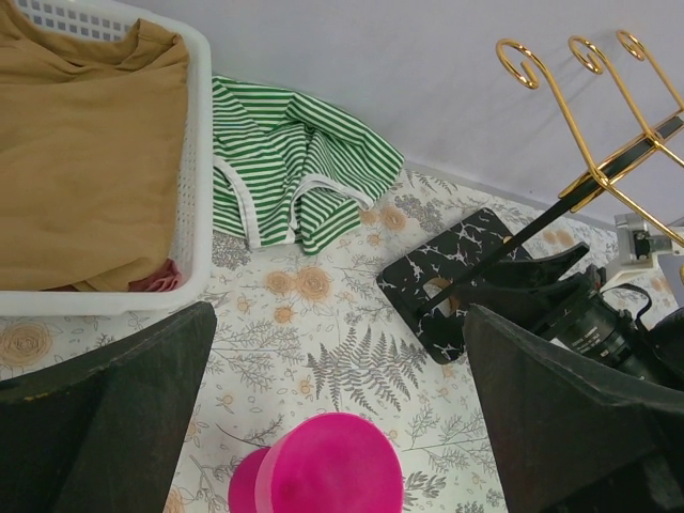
Q: From where the camera stands, is the point at (367, 341) or the point at (133, 401) closer?
A: the point at (133, 401)
Q: Measure the point at (423, 170) to the point at (367, 341), straight line.
A: approximately 327 millimetres
Q: depth check: the point at (423, 170) vs the point at (235, 98), which is farther
A: the point at (423, 170)
Q: Is the point at (77, 422) nearer than 100 millimetres to the camera or not? Answer yes or no.
A: yes
